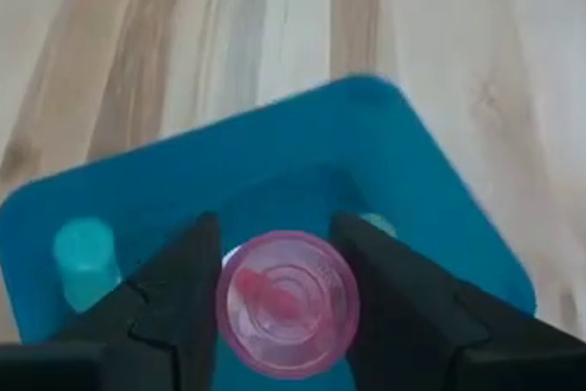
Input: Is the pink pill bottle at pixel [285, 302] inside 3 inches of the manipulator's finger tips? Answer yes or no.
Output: Yes
